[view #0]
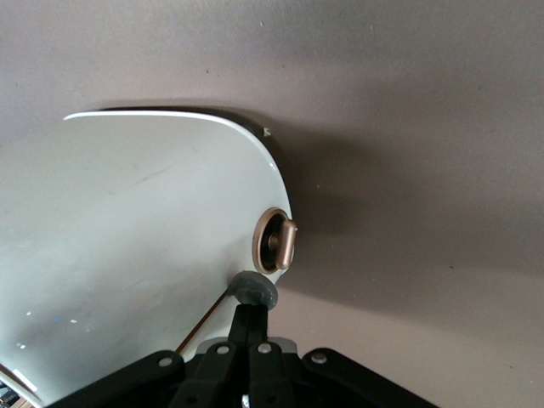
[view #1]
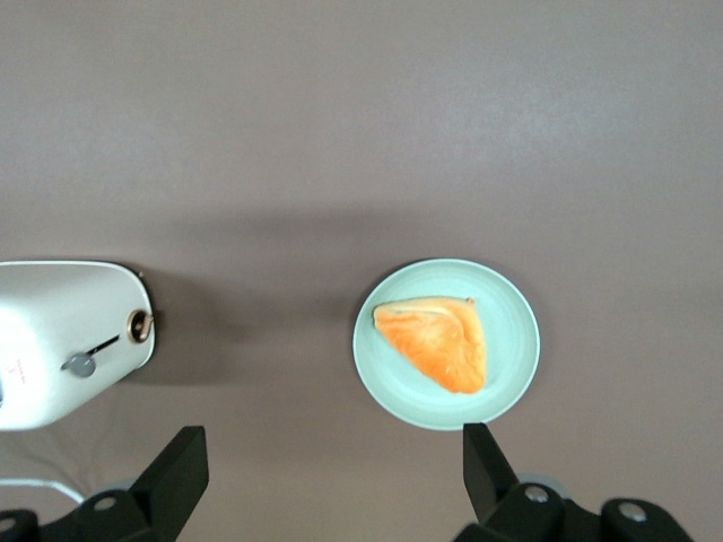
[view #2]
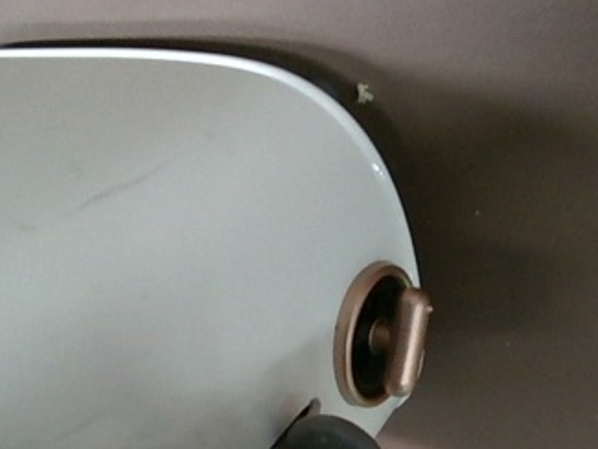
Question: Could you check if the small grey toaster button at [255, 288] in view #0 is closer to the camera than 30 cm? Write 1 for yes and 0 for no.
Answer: 1

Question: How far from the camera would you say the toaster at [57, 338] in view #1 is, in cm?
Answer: Looks like 38.8 cm.

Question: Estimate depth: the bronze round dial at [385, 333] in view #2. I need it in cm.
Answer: 18.9 cm.

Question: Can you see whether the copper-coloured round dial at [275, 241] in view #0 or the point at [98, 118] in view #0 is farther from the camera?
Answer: The point at [98, 118] in view #0 is more distant.

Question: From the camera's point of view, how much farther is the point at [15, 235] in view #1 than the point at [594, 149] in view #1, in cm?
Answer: Roughly 10.2 cm.

